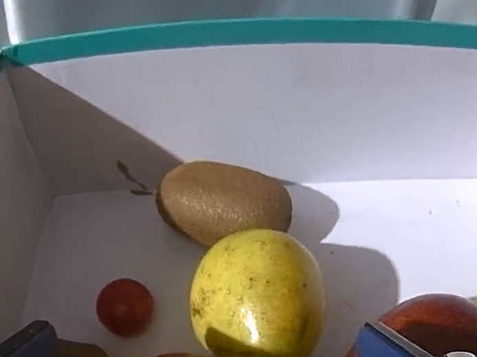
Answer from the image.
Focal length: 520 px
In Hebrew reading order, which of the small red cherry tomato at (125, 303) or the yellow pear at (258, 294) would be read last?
The small red cherry tomato
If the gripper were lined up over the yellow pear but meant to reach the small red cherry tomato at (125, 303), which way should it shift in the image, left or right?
Left
